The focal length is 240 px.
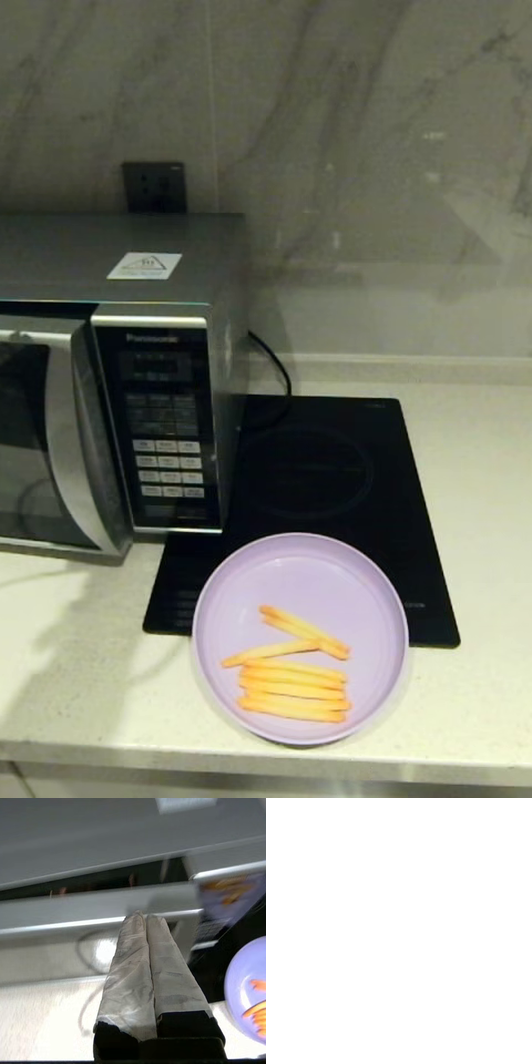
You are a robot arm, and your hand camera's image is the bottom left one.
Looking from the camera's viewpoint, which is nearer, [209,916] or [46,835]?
[46,835]

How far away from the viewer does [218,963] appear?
48.1cm

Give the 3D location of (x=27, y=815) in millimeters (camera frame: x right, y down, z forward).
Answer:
(-121, -133, 271)

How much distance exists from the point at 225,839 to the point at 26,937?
0.731 feet

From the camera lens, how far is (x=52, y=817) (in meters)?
0.267

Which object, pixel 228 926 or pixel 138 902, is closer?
pixel 138 902

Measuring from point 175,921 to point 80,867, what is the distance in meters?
0.107

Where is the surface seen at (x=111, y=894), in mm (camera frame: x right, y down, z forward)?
(-20, -35, 230)

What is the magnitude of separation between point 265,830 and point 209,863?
0.072m

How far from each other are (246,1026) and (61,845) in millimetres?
425

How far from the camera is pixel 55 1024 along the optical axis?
45.7cm

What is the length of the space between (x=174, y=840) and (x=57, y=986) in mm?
366

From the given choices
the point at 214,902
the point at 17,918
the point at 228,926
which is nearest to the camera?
the point at 17,918

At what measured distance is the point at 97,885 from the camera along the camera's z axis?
23.6 centimetres

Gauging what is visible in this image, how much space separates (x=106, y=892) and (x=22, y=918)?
82 millimetres

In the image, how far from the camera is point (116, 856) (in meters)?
0.243

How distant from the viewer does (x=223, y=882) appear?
0.838 feet

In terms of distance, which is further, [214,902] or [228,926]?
[228,926]

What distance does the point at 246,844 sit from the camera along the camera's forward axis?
24.7cm

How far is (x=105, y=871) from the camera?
238mm

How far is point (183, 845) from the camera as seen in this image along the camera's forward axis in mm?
247

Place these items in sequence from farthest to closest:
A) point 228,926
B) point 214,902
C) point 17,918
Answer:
point 228,926
point 214,902
point 17,918

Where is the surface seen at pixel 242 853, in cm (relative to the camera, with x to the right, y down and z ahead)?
(10.9, -7.7, 24.4)
